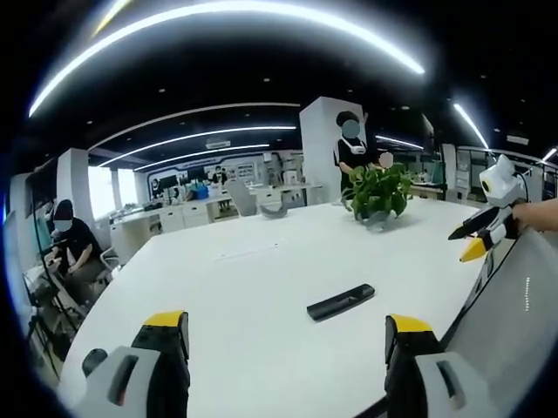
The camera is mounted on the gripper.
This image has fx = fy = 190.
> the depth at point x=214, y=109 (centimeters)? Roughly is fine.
320 centimeters, roughly.
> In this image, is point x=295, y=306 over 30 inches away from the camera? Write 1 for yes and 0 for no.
0
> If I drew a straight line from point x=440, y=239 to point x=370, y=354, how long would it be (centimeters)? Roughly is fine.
Around 56 centimeters.
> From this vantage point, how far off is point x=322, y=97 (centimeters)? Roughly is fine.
Around 265 centimeters.
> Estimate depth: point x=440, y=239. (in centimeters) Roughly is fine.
52 centimeters.
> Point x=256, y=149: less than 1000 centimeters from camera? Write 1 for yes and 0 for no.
1
